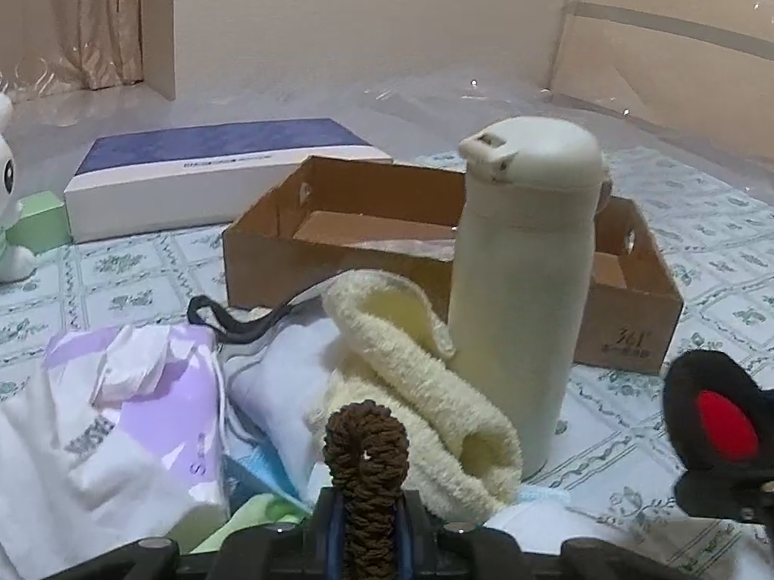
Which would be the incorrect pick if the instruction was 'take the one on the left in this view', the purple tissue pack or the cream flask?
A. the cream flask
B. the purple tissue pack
A. the cream flask
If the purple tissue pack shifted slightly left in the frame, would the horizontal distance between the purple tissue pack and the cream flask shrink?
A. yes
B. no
B. no
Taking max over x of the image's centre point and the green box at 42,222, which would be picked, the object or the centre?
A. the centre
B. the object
A. the centre
